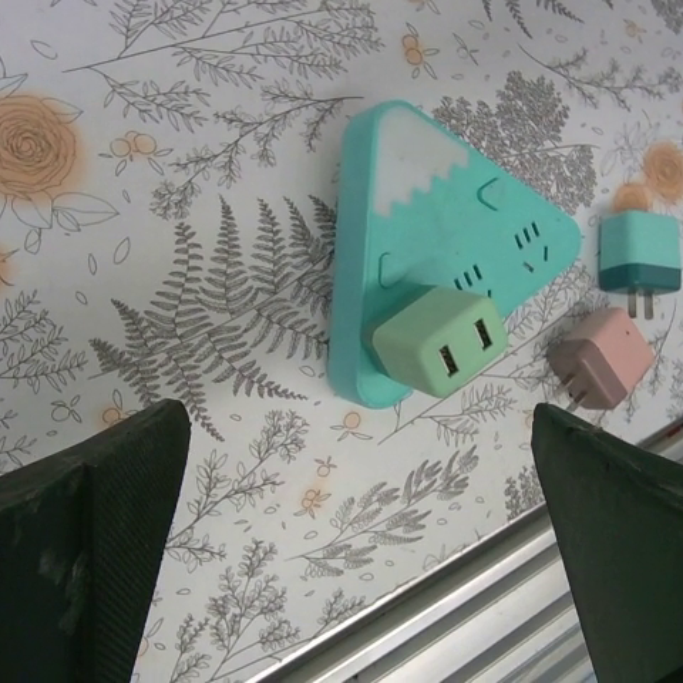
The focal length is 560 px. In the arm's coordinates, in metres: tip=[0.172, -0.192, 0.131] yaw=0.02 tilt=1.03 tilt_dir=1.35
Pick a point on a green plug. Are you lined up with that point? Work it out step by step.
Green plug: pixel (446, 337)
Going straight down, the gripper lands at: (266, 410)
Gap right in the picture ≈ 0.049 m
Gap up in the picture ≈ 0.027 m
Picture right, in the arm's axes = (cos(yaw), sin(yaw)) = (cos(0.02), sin(0.02)) = (1.000, 0.020)
Picture up, in the arm's axes = (-sin(yaw), cos(yaw)) = (-0.020, 1.000)
Move = gap right · picture right + gap up · picture up = 0.049 · (1.000, 0.020) + 0.027 · (-0.020, 1.000) = (0.048, 0.028) m
Goal = tip + move = (0.172, -0.192) + (0.048, 0.028) = (0.220, -0.164) m
Distance to move = √(0.048² + 0.028²) = 0.056 m
Lined up (within 0.02 m)? 0.056 ≥ 0.02, so no
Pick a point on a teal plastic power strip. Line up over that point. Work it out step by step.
Teal plastic power strip: pixel (433, 214)
Going straight down, the gripper lands at: (266, 410)
Gap right in the picture ≈ 0.064 m
Gap up in the picture ≈ 0.089 m
Picture right, in the arm's axes = (cos(yaw), sin(yaw)) = (cos(0.02), sin(0.02)) = (1.000, 0.020)
Picture up, in the arm's axes = (-sin(yaw), cos(yaw)) = (-0.020, 1.000)
Move = gap right · picture right + gap up · picture up = 0.064 · (1.000, 0.020) + 0.089 · (-0.020, 1.000) = (0.062, 0.090) m
Goal = tip + move = (0.172, -0.192) + (0.062, 0.090) = (0.234, -0.102) m
Distance to move = √(0.062² + 0.090²) = 0.109 m
Lined up already (within 0.02 m)? 0.109 ≥ 0.02, so no
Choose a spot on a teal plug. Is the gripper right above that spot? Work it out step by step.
Teal plug: pixel (638, 241)
Going straight down, the gripper lands at: (266, 410)
Gap right in the picture ≈ 0.203 m
Gap up in the picture ≈ 0.095 m
Picture right, in the arm's axes = (cos(yaw), sin(yaw)) = (cos(0.02), sin(0.02)) = (1.000, 0.020)
Picture up, in the arm's axes = (-sin(yaw), cos(yaw)) = (-0.020, 1.000)
Move = gap right · picture right + gap up · picture up = 0.203 · (1.000, 0.020) + 0.095 · (-0.020, 1.000) = (0.201, 0.099) m
Goal = tip + move = (0.172, -0.192) + (0.201, 0.099) = (0.373, -0.093) m
Distance to move = √(0.201² + 0.099²) = 0.224 m
Lined up (within 0.02 m)? 0.224 ≥ 0.02, so no
